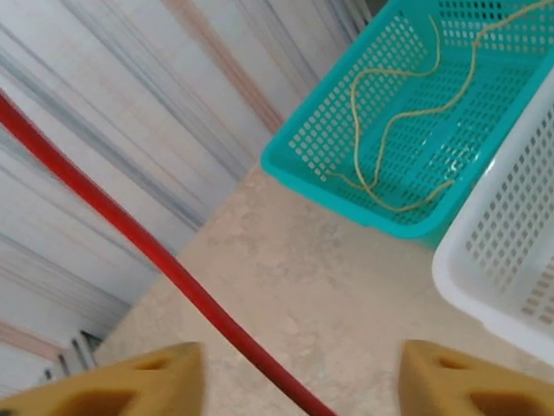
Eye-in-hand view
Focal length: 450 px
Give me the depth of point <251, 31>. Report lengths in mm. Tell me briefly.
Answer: Its depth is about 733 millimetres.
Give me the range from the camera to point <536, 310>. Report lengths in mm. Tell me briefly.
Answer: Approximately 391 millimetres.
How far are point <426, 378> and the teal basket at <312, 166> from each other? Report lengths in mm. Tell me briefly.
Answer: I'd say 530 millimetres.
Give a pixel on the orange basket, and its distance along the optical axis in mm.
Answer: I don't see the orange basket anywhere in the frame.
